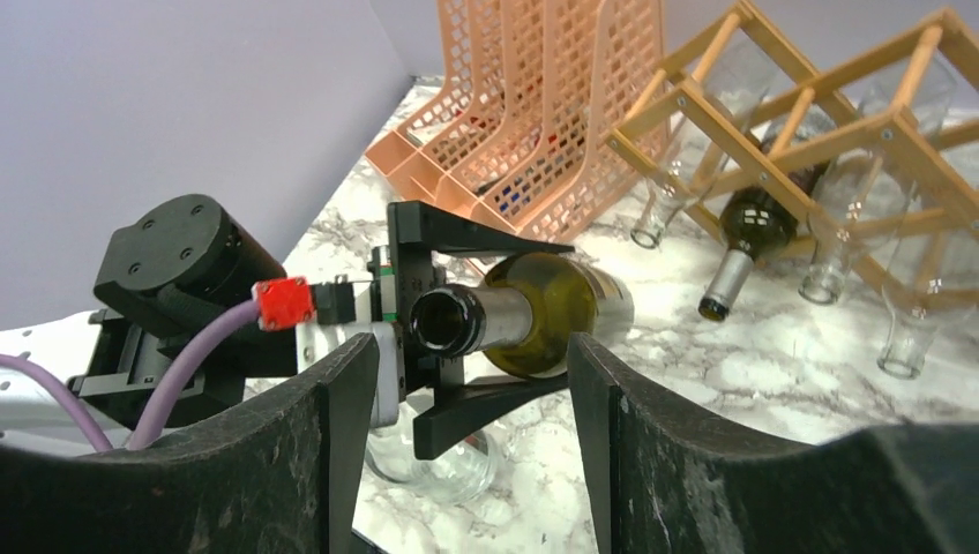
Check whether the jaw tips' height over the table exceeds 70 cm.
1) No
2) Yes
1)
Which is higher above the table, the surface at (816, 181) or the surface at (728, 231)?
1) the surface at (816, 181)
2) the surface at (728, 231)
1)
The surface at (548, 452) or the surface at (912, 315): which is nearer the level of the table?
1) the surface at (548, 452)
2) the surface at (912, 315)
1)
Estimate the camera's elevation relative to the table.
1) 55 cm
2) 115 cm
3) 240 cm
1)
